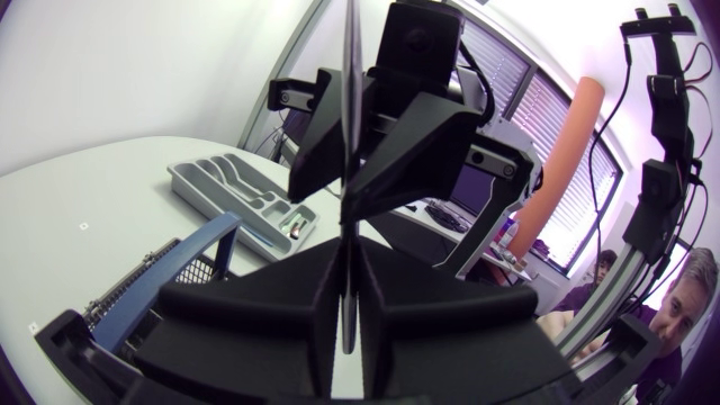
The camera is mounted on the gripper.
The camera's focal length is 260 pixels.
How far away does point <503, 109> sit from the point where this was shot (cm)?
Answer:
Approx. 227.5 centimetres.
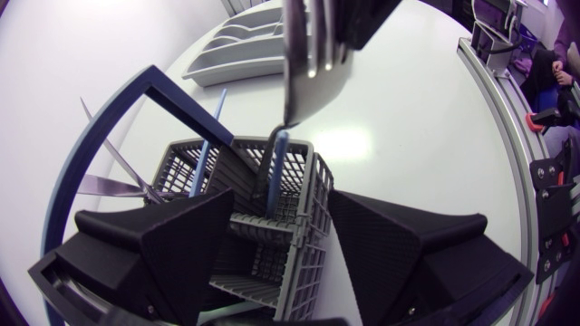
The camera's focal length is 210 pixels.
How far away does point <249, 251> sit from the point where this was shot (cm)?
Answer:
Approx. 19.8 centimetres.
